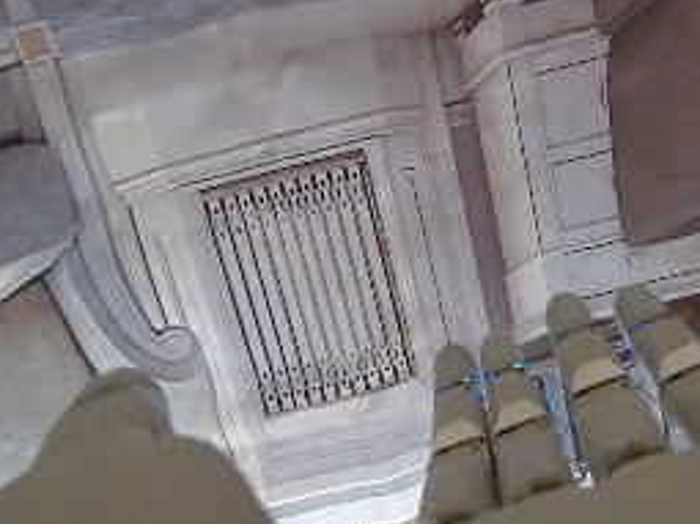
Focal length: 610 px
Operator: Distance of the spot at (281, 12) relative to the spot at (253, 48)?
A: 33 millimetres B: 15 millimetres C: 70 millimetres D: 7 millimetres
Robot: A
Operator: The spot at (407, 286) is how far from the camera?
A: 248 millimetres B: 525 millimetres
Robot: B
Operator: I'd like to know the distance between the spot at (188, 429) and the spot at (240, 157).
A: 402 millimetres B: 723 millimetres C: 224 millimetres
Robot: C
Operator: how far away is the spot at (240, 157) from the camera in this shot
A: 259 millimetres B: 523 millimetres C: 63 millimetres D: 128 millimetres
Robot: B
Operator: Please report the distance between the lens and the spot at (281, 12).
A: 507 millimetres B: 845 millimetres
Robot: A
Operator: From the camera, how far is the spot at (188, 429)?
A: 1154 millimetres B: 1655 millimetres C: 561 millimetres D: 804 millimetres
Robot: C
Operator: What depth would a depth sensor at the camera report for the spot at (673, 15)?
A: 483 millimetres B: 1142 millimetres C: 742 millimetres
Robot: A
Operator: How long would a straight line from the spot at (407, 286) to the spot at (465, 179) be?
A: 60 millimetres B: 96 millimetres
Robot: B
